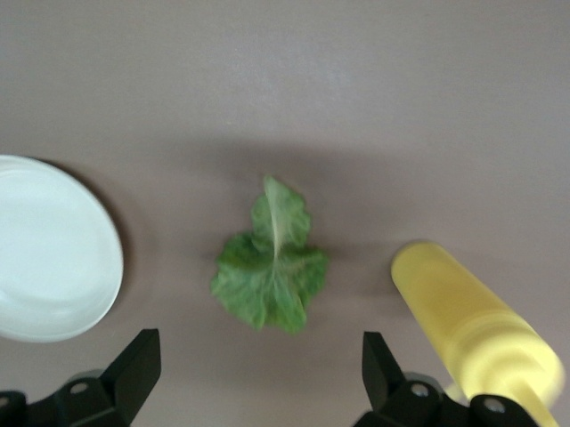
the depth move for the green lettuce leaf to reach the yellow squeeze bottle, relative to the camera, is closer
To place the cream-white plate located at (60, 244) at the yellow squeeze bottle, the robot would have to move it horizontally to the right in the image.
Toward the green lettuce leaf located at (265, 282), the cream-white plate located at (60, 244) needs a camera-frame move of 216 mm right, 40 mm down and 2 mm forward.
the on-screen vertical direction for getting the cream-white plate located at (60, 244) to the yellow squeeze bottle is down
